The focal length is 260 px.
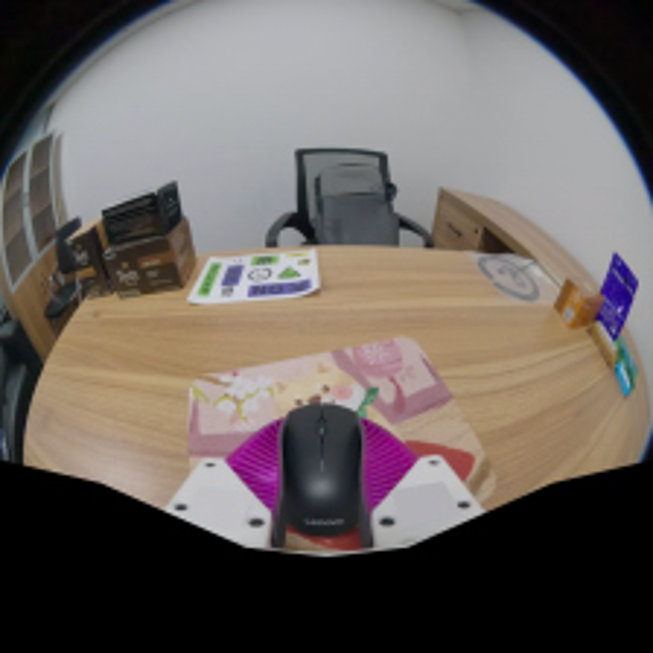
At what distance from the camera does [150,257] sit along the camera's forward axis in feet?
1.04

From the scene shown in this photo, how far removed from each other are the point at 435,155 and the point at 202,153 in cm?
140.8

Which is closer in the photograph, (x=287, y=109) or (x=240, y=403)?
(x=240, y=403)

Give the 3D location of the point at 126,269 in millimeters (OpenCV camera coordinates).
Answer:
(-330, -92, 314)

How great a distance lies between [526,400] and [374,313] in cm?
23.2

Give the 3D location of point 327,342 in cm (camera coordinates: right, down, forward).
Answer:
(0.1, 1.9, 29.1)

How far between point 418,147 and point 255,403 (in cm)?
159.9

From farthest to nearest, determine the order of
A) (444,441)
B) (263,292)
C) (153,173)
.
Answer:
(153,173)
(263,292)
(444,441)

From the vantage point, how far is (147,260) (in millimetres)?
318

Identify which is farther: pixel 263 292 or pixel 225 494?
pixel 263 292

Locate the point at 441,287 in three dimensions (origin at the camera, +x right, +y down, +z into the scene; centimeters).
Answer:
(18.7, -6.2, 38.5)

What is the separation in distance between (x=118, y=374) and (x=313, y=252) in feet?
1.22

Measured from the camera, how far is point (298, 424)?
0.14m

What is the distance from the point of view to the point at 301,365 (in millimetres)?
261

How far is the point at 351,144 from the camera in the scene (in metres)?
1.18

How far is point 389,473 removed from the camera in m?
0.09

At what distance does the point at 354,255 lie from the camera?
44.9 cm

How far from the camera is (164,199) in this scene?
279 mm

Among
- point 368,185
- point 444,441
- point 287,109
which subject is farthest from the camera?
point 287,109

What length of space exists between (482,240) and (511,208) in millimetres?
638

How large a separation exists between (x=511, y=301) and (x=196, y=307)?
20.44 inches

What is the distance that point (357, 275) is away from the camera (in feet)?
1.30

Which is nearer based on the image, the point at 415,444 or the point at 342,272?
the point at 415,444
